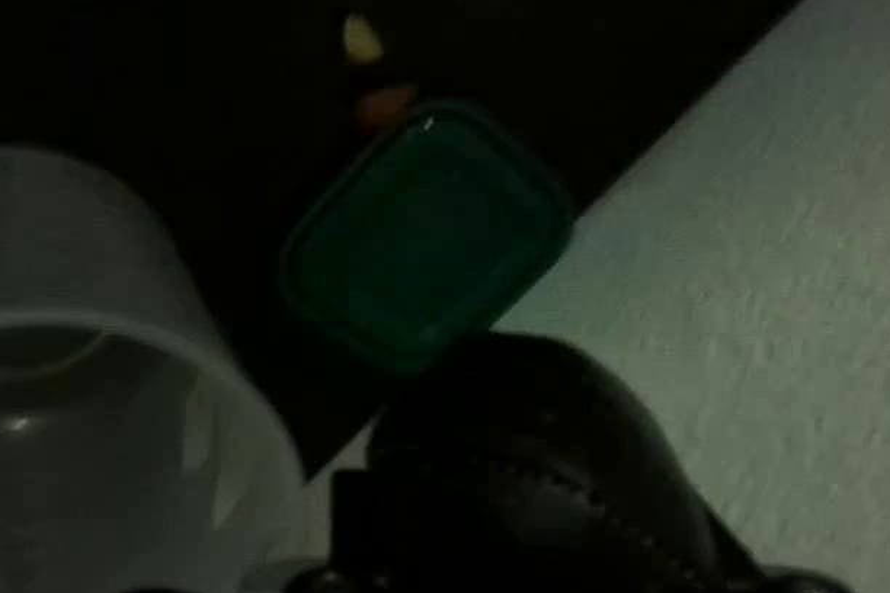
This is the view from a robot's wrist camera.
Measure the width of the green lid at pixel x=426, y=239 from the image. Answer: Around 9.0 cm, I'd say.
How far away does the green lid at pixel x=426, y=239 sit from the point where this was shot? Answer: 37.0 cm, roughly.
